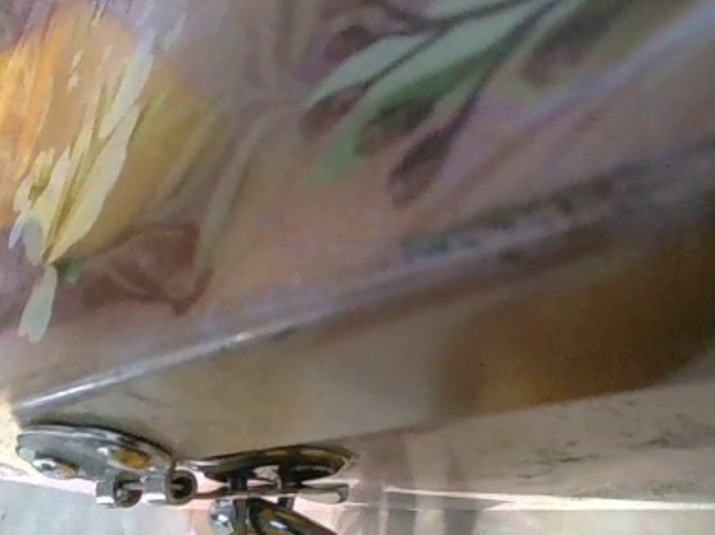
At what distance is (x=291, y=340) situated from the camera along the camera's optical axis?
0.168ft

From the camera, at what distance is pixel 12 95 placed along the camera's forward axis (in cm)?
10.8

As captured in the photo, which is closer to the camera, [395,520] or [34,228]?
[34,228]

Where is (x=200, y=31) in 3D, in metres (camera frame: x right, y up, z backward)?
(-0.014, 0.021, -0.066)

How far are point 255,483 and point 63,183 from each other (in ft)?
0.15

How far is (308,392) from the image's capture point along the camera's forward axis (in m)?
0.06

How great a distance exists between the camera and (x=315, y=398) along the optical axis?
6.2cm

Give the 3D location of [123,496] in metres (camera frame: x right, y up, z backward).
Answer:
(-0.026, -0.026, -0.081)

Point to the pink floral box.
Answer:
[453, 115]

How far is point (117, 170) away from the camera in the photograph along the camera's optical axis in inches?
2.73

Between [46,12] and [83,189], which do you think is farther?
[46,12]

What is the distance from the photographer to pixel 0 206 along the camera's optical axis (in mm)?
91

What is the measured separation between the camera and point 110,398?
0.215ft

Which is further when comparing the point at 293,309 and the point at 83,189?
the point at 83,189

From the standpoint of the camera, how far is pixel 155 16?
0.244ft

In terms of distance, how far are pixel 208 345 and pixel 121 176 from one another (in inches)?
0.90

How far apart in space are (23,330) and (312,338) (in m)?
0.04
